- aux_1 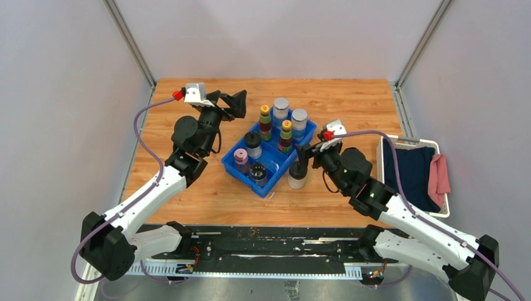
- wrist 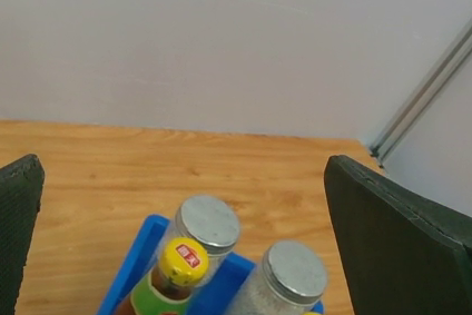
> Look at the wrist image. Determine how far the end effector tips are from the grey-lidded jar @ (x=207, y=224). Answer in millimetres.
276mm
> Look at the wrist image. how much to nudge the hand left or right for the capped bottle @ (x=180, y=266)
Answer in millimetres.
left: 5mm
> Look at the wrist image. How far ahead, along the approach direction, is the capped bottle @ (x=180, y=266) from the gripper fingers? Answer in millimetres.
38mm
